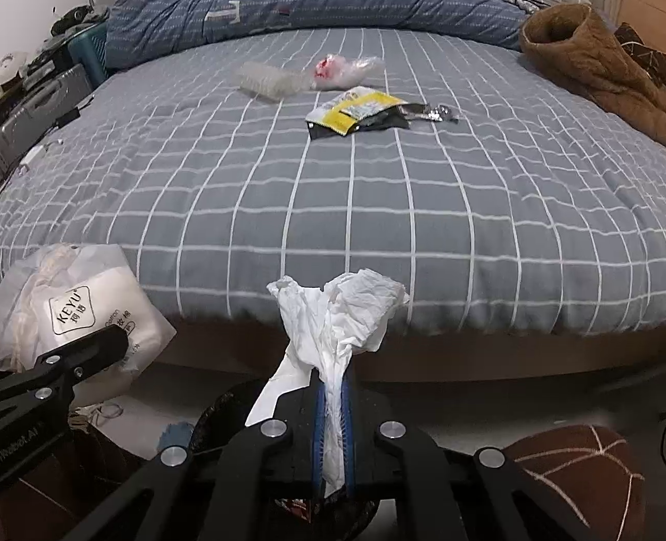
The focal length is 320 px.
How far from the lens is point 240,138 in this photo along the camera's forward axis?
0.352m

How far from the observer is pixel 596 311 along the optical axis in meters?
0.221

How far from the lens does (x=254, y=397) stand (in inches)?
17.89

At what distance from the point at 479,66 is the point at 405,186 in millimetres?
541

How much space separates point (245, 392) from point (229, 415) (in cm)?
5.0

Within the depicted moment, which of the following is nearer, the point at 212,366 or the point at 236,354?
the point at 236,354

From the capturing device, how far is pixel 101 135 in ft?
1.430

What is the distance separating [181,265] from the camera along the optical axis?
25.3cm

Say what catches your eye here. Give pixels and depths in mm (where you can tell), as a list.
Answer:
- crumpled white tissue [342, 314]: 112 mm
- brown patterned cushion [580, 478]
- grey checked bed [379, 200]: 253 mm
- brown jacket [591, 66]

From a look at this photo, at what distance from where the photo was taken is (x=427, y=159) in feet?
0.951

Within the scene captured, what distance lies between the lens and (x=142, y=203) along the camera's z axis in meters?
0.283

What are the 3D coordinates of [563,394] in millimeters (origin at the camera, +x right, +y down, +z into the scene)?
(574, 298, 593)

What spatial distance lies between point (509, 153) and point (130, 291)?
0.379 m

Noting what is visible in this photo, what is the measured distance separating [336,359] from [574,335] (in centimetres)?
27.3

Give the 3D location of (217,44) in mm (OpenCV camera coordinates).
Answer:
(-378, -753, 802)

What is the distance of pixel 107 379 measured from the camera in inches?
5.05

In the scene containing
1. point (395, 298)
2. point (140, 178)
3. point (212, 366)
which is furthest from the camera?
point (212, 366)

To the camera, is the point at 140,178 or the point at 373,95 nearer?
the point at 140,178
